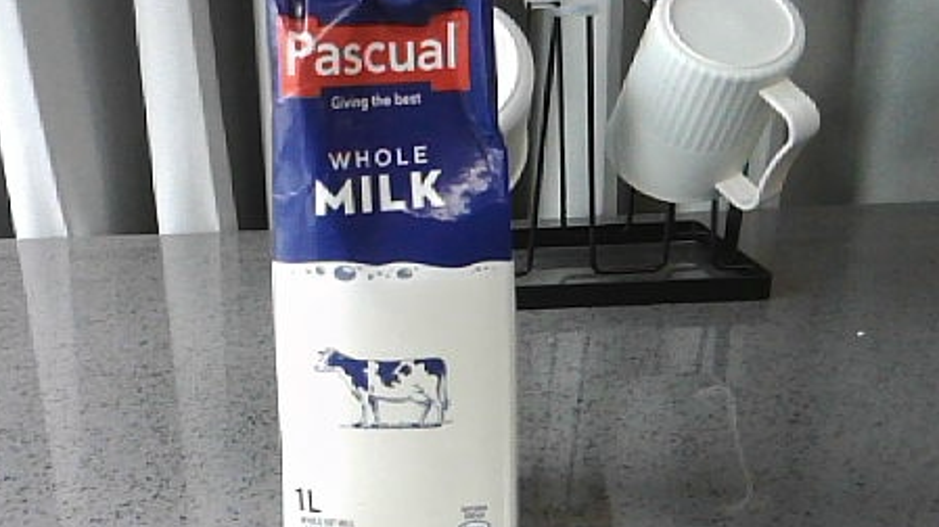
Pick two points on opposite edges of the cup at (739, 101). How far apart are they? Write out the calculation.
Physical size ≈ 9.7 cm
Edge pixels: (635, 61), (814, 131)
Size in the image = √((814 - 635)² + (131 - 61)²) = 192 px
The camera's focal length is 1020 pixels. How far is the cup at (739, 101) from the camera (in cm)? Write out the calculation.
Depth = focal length · physical size / size in the image = 1020 · 9.7 / 192 = 51.5 cm
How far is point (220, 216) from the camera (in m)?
0.773
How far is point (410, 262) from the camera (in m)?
0.282
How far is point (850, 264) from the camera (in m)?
0.637
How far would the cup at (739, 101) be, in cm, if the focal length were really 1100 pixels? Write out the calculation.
Depth = focal length · physical size / size in the image = 1100 · 9.7 / 192 = 55.6 cm
